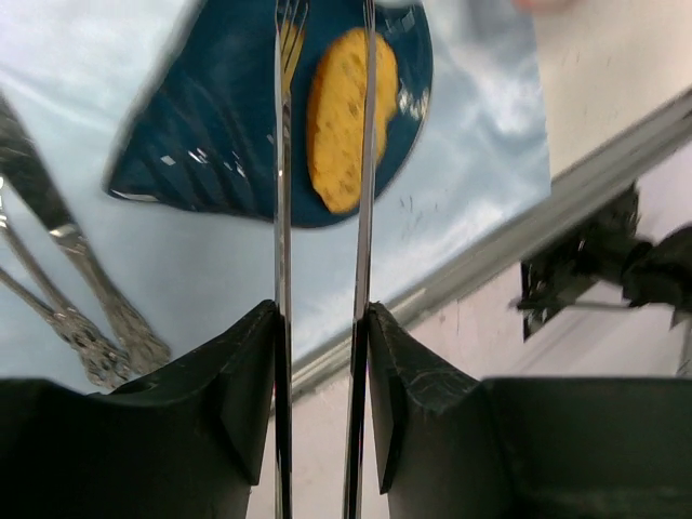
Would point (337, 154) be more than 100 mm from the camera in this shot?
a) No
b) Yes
b) Yes
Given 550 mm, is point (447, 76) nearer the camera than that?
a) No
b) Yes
b) Yes
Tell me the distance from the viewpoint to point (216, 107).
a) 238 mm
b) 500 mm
a) 238 mm
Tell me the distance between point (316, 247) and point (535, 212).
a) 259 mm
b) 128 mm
a) 259 mm
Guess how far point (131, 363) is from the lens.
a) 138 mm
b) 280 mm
b) 280 mm
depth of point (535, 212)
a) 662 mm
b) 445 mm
b) 445 mm
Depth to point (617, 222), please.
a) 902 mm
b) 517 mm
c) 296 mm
b) 517 mm
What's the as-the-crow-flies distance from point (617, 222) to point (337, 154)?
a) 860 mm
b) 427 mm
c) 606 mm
b) 427 mm
